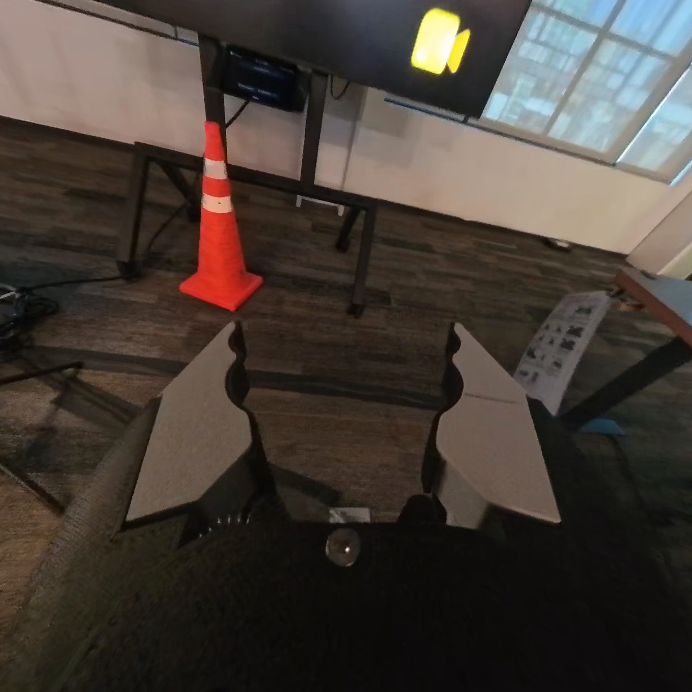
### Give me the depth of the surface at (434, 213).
290.1 centimetres

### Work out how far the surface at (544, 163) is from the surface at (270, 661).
354.1 centimetres

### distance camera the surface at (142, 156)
127.9 centimetres

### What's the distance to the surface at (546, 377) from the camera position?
106.6 centimetres

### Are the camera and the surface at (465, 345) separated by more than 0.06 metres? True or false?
true

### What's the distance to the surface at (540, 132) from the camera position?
250.1 centimetres

